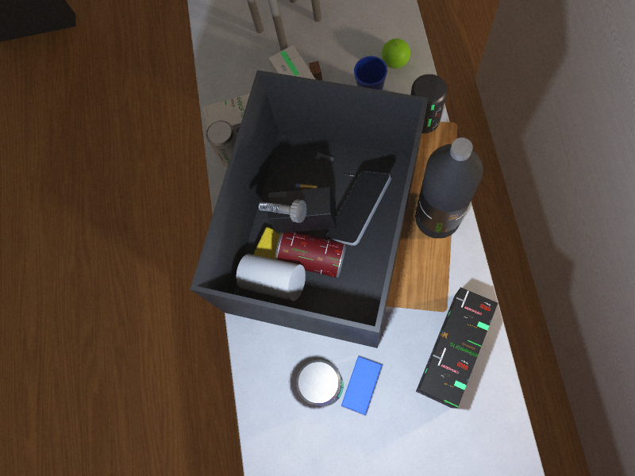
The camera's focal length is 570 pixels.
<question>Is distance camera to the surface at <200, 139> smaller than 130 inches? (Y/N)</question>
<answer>Y</answer>
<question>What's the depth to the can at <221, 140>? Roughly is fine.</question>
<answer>42 inches</answer>
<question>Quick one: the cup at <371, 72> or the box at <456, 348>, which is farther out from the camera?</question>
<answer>The cup</answer>
